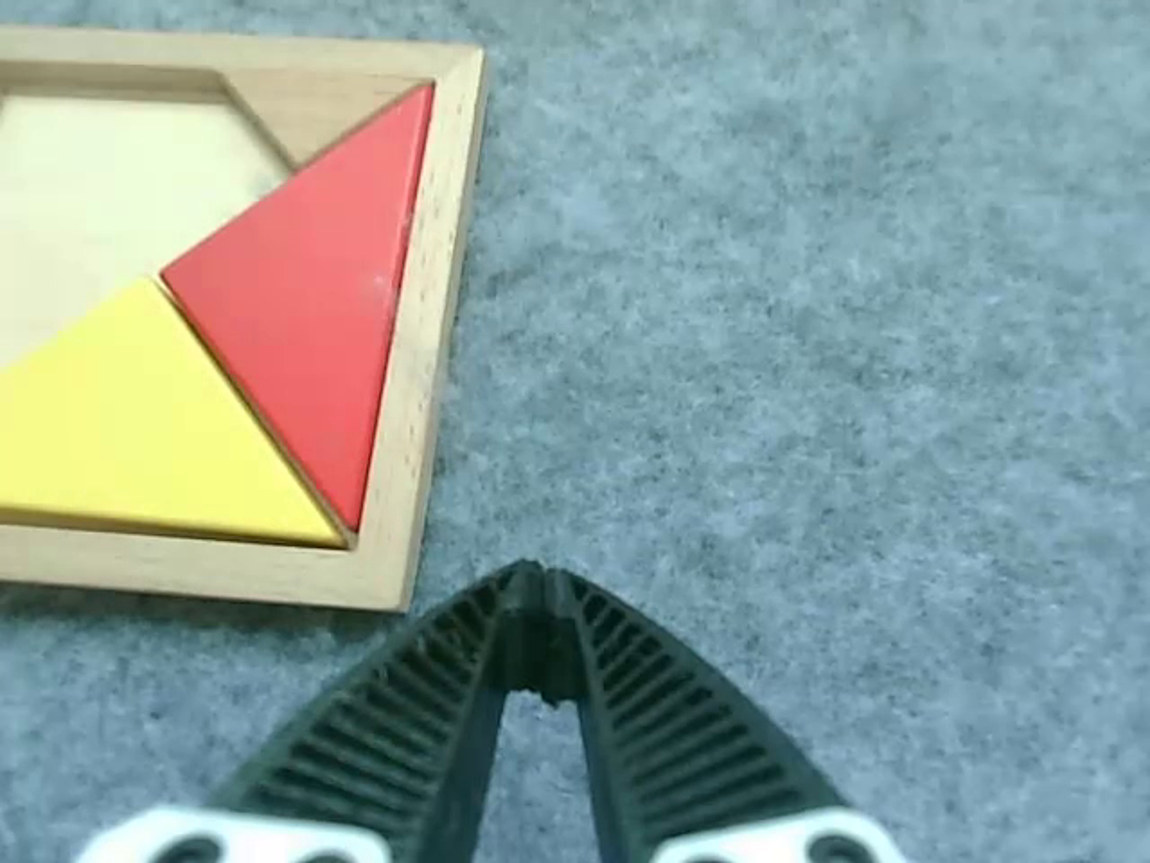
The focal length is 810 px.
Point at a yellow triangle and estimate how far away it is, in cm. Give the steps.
Pixel: (126, 430)
Edges: (165, 531), (181, 316)
Apparent size = √((181 − 165)² + (531 − 316)²) = 216 px
Real size ≈ 4.1 cm
Depth = focal length × real size ÷ apparent size = 810 × 4.1 ÷ 216 = 15.4 cm
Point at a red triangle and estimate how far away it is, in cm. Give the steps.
Pixel: (290, 292)
Edges: (166, 268), (395, 307)
Apparent size = √((395 − 166)² + (307 − 268)²) = 232 px
Real size ≈ 4.6 cm
Depth = focal length × real size ÷ apparent size = 810 × 4.6 ÷ 232 = 16.1 cm
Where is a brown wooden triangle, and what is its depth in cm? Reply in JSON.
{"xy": [306, 108], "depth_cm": 17.0}
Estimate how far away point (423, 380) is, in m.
0.152
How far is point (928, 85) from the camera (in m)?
0.178
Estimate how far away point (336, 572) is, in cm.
14.3
